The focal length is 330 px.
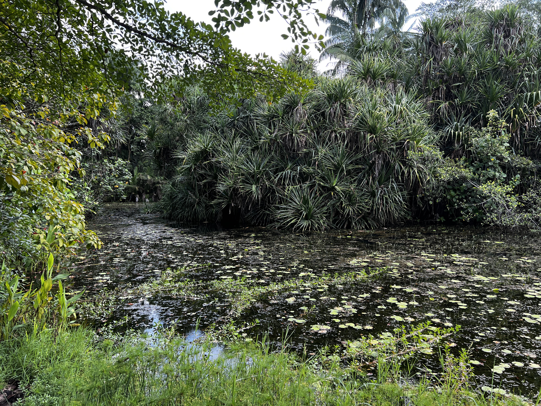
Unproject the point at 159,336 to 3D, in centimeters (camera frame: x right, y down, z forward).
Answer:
(-96, 115, 285)

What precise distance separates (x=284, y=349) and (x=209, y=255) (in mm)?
3747

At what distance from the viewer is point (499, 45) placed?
11102 millimetres

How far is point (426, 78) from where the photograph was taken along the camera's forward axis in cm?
1165

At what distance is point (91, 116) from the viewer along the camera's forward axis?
383 cm

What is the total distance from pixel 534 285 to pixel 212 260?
4807 mm

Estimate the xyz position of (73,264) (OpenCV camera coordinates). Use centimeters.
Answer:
(-336, 104, 562)

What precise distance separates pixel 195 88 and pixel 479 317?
513 inches

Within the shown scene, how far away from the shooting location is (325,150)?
952 cm

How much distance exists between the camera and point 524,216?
8641 mm

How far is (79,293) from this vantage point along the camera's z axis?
3133 millimetres

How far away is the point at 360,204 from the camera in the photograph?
9266 millimetres

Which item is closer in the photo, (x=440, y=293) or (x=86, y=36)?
(x=86, y=36)

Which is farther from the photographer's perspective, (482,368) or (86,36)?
(86,36)

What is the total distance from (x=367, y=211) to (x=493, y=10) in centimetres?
1006

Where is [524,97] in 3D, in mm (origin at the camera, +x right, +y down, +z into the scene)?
(7588, -3143, 9891)

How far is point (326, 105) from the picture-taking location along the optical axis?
9984 millimetres

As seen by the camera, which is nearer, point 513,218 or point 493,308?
point 493,308

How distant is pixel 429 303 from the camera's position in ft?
12.6

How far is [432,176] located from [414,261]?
4633 millimetres

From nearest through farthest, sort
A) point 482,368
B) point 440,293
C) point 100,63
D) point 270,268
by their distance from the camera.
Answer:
point 482,368
point 100,63
point 440,293
point 270,268

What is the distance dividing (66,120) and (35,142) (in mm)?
1265

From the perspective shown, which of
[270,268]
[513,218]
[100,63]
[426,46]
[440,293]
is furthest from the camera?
[426,46]
